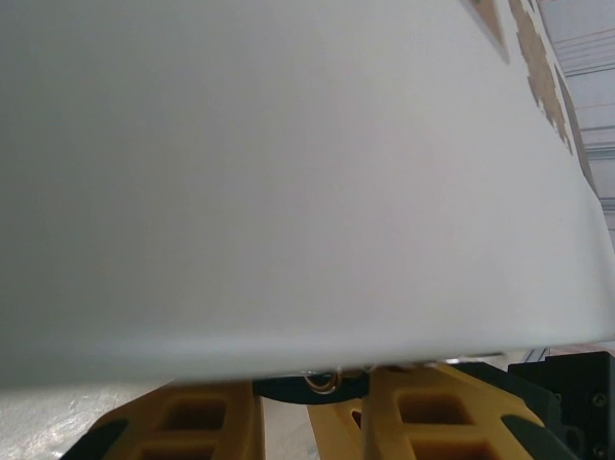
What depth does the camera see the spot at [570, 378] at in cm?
roughly 14.1 cm

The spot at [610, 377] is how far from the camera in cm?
roughly 13.2 cm

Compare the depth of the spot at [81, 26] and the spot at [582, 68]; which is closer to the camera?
the spot at [81, 26]

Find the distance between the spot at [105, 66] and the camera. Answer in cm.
roughly 3.7 cm

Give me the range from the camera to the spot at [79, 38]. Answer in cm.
roughly 3.7 cm

